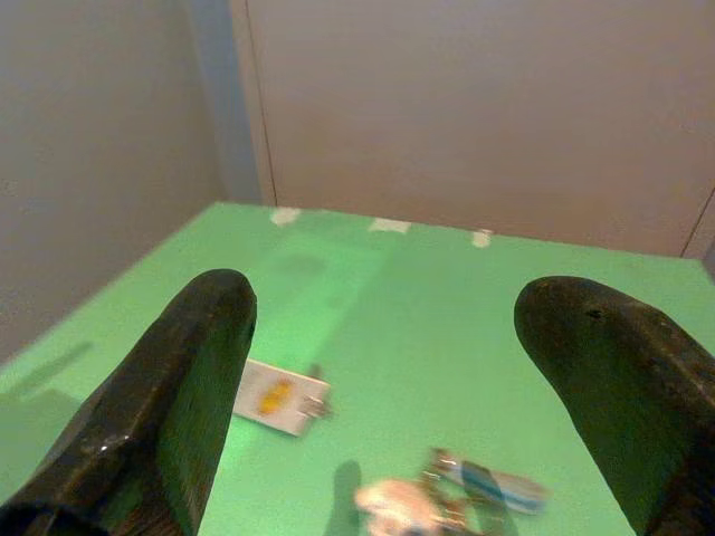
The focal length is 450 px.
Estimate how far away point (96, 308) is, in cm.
43.2
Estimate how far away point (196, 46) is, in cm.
90.7
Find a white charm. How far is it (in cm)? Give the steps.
Pixel: (403, 510)
Edge pixels: (359, 507), (437, 507)
Size in pixels = 437 - 359 = 78 px
Real size ≈ 4.5 cm
Distance from the camera = focal length × real size / size in pixels = 450 × 4.5 / 78 = 26.0 cm
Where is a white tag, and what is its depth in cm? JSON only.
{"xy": [276, 396], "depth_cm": 32.9}
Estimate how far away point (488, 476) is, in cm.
27.7
